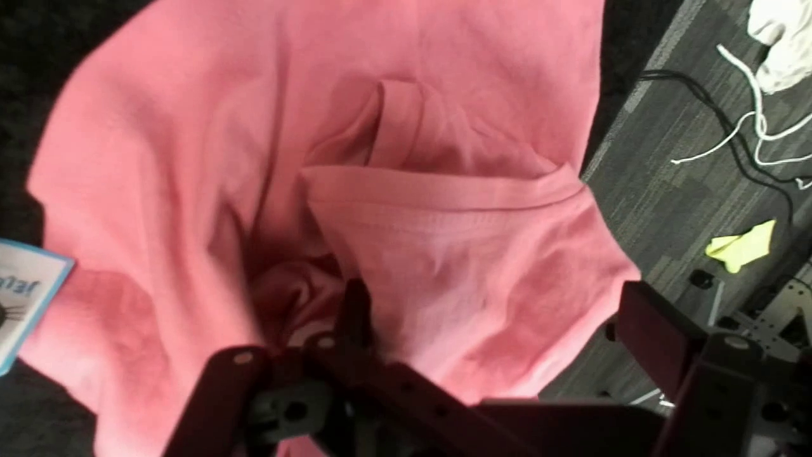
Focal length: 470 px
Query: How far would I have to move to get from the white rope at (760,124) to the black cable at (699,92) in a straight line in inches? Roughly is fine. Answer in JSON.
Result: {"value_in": 12}
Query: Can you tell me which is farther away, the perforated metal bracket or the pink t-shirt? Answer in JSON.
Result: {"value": "perforated metal bracket"}
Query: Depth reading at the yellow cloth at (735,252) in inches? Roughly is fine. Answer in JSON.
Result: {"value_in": 68}
